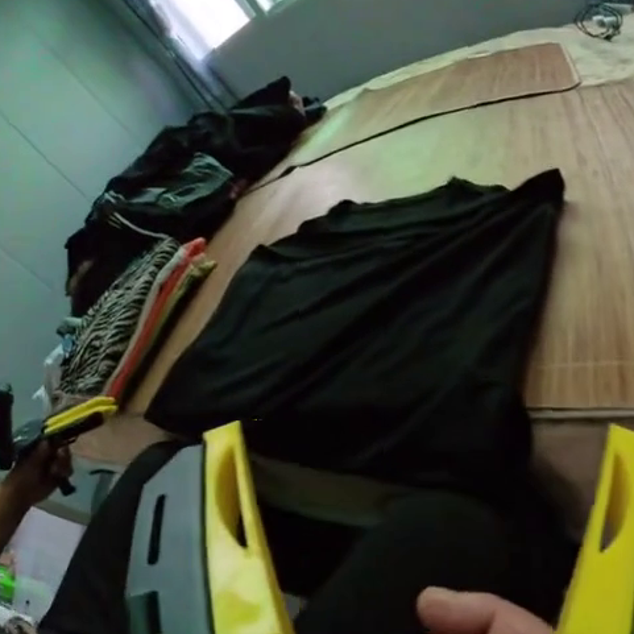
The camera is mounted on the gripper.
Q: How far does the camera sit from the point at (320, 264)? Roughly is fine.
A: The camera is 25 inches from the point at (320, 264).
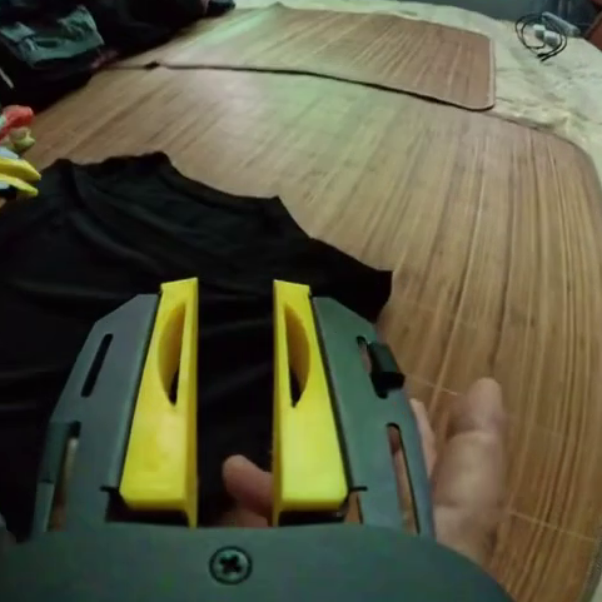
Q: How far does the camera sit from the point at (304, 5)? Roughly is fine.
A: The camera is 45 inches from the point at (304, 5).
